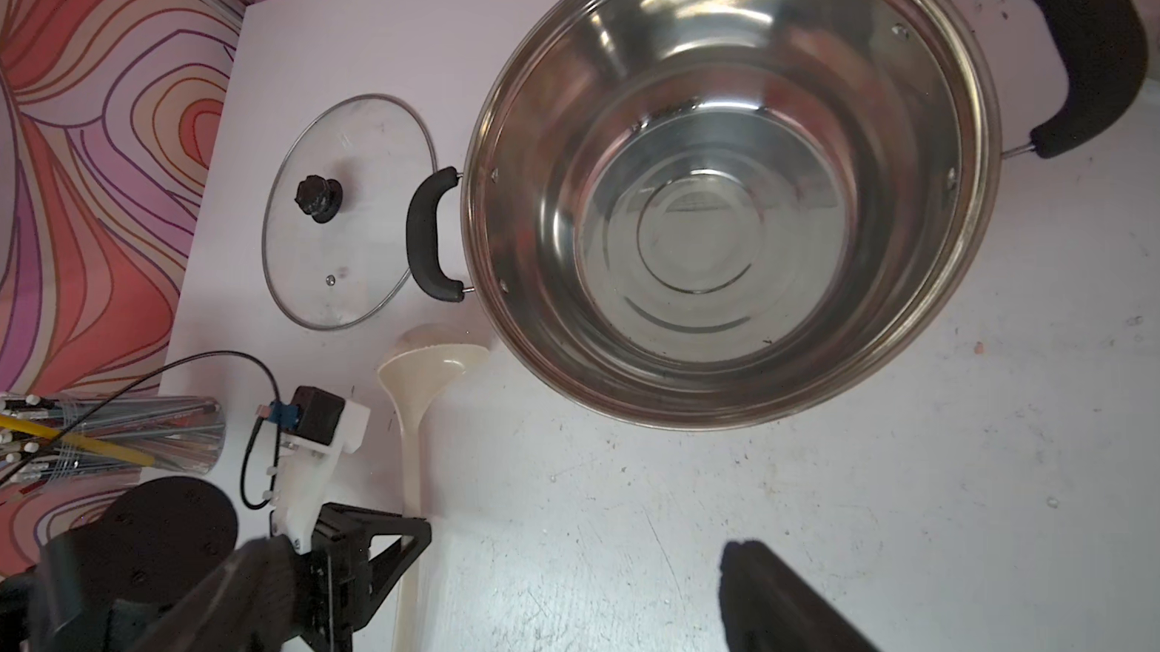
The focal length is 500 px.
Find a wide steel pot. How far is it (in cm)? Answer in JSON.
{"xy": [731, 172], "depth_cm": 36.6}
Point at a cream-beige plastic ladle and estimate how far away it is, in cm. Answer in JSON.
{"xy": [430, 357], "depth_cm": 44.6}
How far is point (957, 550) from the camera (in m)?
0.273
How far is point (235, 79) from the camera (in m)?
0.701
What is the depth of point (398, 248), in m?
0.500
